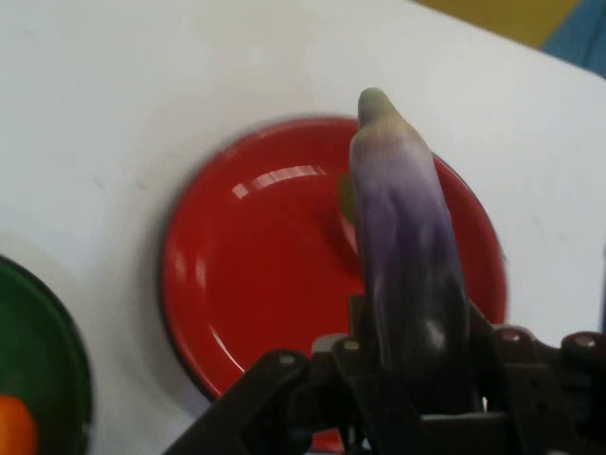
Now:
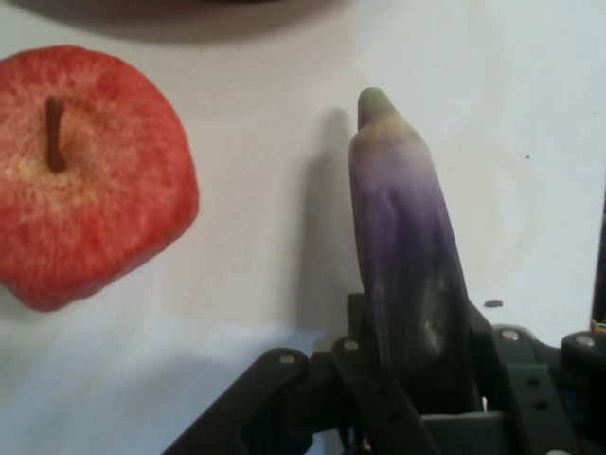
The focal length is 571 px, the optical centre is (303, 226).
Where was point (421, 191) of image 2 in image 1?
moved
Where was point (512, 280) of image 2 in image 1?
out of view
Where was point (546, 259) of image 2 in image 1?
out of view
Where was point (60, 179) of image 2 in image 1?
out of view
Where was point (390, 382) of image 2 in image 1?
on the gripper
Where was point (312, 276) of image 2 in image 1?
out of view
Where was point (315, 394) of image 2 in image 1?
moved
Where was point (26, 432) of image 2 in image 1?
out of view
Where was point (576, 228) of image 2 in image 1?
out of view
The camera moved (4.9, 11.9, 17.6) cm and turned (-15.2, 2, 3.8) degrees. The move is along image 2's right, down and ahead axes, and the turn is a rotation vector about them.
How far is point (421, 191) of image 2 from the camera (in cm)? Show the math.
Match in image 1: it moved, so can't triangulate
Depth: about 15.5 cm
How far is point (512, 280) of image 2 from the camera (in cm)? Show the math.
Match in image 1: out of view, so can't triangulate
Depth: about 24.2 cm
